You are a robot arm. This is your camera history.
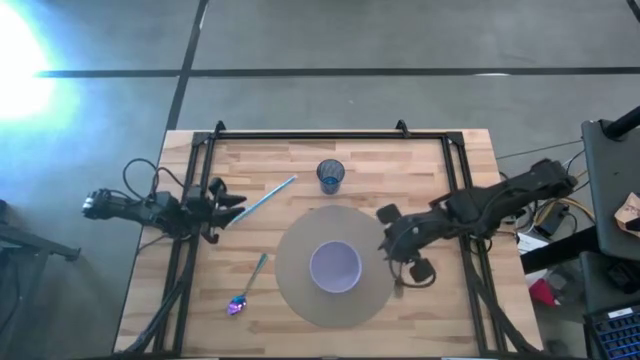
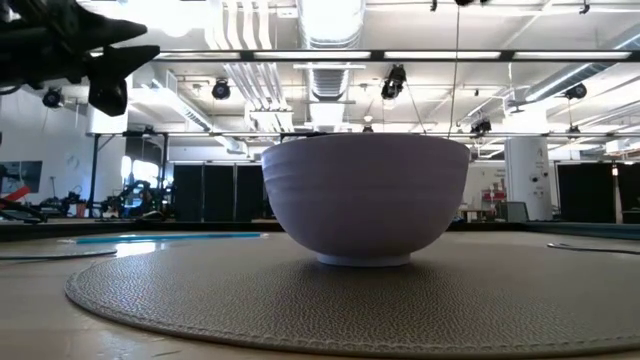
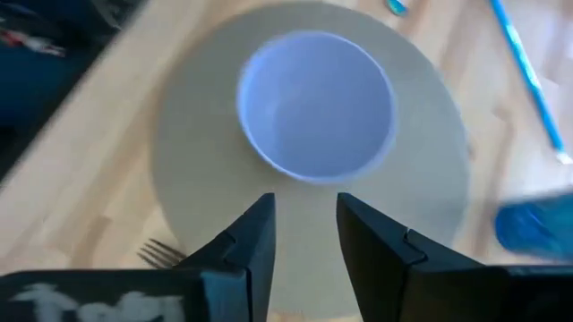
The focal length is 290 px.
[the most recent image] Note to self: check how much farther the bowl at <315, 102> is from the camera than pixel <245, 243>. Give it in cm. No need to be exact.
27 cm more distance.
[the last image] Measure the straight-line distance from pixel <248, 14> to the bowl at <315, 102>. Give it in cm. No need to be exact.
Estimated: 15 cm.
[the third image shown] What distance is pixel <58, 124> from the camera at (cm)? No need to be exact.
Roughly 30 cm from the viewpoint.
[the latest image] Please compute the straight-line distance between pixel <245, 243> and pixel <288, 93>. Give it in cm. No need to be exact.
It's about 28 cm.
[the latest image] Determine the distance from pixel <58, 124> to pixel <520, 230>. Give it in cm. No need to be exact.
Looks like 51 cm.
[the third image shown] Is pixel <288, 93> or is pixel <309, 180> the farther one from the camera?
Pixel <288, 93>, it's more distant.
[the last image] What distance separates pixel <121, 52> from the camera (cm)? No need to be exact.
It's roughly 33 cm from the lens.
